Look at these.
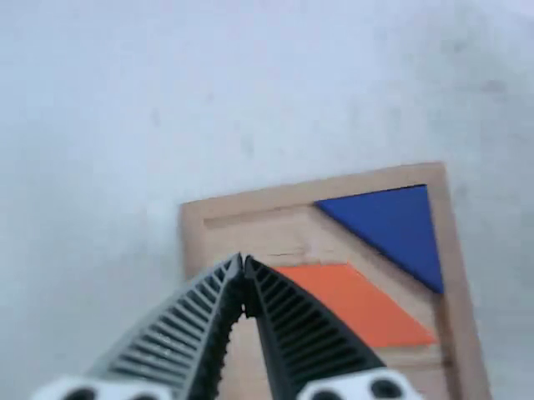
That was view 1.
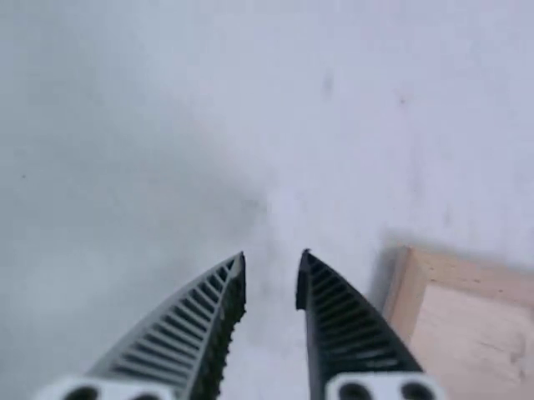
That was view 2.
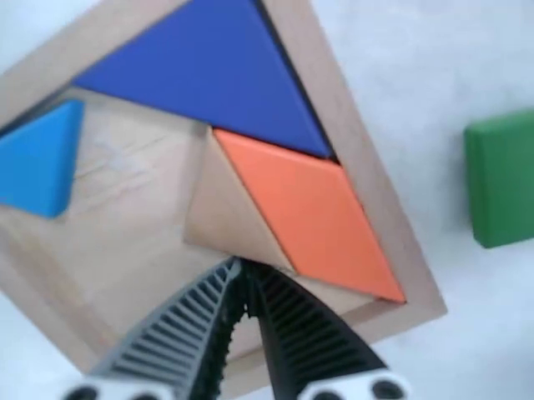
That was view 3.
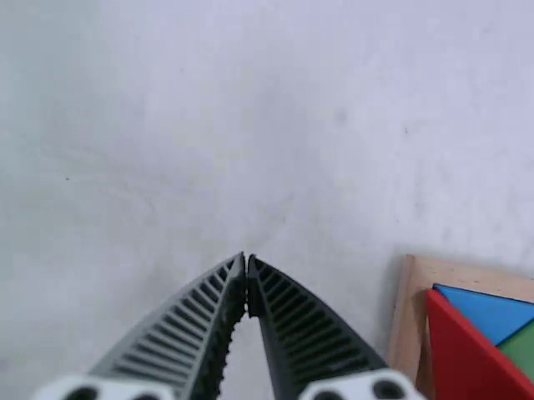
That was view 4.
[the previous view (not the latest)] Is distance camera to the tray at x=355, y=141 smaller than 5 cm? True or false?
False

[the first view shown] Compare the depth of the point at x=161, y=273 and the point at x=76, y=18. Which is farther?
The point at x=76, y=18 is deeper.

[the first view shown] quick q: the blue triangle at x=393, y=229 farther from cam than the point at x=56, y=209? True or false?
False

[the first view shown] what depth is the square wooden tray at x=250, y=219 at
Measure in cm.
Looks like 17.6 cm.

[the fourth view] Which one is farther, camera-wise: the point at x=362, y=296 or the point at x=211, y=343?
I'd go with the point at x=362, y=296.

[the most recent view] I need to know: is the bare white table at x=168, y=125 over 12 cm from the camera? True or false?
True

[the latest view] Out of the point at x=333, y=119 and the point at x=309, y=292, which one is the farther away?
The point at x=333, y=119.

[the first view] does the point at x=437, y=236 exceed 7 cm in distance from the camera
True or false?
True

